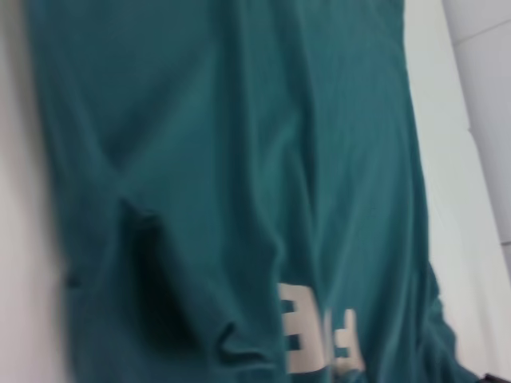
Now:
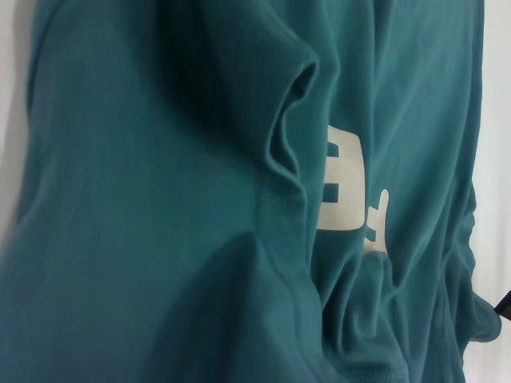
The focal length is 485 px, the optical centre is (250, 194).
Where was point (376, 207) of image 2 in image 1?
[343, 327]
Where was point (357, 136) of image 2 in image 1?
[309, 287]
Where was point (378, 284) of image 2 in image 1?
out of view
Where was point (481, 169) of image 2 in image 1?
[444, 246]
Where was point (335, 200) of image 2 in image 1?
[300, 348]
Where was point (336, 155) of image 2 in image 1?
[293, 310]
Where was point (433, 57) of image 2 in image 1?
[370, 178]
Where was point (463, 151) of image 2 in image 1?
[416, 245]
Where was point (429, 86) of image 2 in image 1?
[371, 204]
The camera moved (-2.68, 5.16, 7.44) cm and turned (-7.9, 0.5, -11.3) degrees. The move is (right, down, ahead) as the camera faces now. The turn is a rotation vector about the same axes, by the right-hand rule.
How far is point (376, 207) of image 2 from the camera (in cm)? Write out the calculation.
Same point in image 1: (343, 327)
Lens distortion: small
With the camera's turn undone = (343, 327) rotated by (7.9, -0.5, 11.3) degrees = (315, 272)
Parallax in y = 272 - 207 = 65 px
Pixels from centre = 272 - 194 = 78 px
Depth = (focal length * move down - pixels from centre * move ahead) / parallax = (485 * 5.16 - 78 * 7.44) / 65 = (2502.6 - 580.32) / 65 = 1922.28 / 65 = 29.6 cm
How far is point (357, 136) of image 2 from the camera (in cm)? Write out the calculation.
Same point in image 1: (309, 287)
Lens distortion: small
With the camera's turn undone = (309, 287) rotated by (7.9, -0.5, 11.3) degrees = (291, 229)
Parallax in y = 229 - 136 = 93 px
Pixels from centre = 229 - 194 = 35 px
Depth = (focal length * move down - pixels from centre * move ahead) / parallax = (485 * 5.16 - 35 * 7.44) / 93 = (2502.6 - 260.4) / 93 = 2242.2 / 93 = 24.1 cm
